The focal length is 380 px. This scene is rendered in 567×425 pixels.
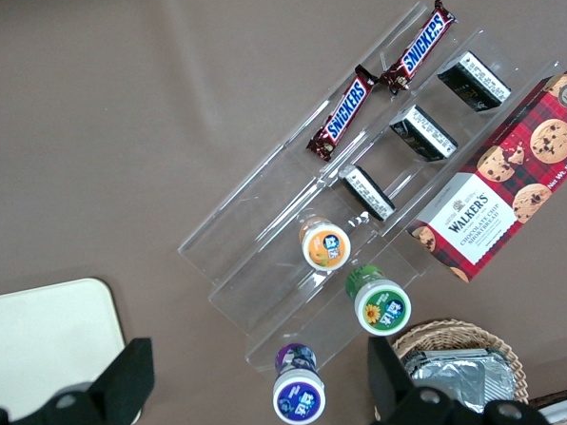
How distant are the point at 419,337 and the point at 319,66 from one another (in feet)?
1.394

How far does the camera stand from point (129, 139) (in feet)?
1.826

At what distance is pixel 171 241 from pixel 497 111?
1.645 feet

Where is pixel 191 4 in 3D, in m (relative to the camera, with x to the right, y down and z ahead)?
(-0.130, -0.296, 0.540)

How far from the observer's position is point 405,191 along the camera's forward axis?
0.570 metres

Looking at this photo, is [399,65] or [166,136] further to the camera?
[166,136]

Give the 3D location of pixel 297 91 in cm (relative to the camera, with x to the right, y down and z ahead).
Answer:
(2.0, -17.9, 55.8)

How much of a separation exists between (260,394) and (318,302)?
177mm

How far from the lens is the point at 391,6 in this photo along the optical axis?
0.547 meters

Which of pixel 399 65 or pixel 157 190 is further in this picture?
pixel 157 190

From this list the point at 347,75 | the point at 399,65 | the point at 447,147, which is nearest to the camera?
the point at 447,147

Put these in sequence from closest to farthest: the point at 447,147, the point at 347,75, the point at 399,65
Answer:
the point at 447,147 → the point at 399,65 → the point at 347,75

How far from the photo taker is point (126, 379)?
11.6cm

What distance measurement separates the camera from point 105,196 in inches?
22.21

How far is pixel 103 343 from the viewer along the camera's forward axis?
1.925 ft

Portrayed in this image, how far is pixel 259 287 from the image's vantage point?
58.2 cm

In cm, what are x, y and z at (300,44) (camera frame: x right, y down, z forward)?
(2.4, -24.5, 55.0)

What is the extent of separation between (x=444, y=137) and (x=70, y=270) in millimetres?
549

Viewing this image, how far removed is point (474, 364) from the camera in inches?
20.16

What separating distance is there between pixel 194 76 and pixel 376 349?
20.26 inches

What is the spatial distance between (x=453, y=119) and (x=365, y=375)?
1.421 feet

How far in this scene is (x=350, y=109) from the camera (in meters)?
0.502
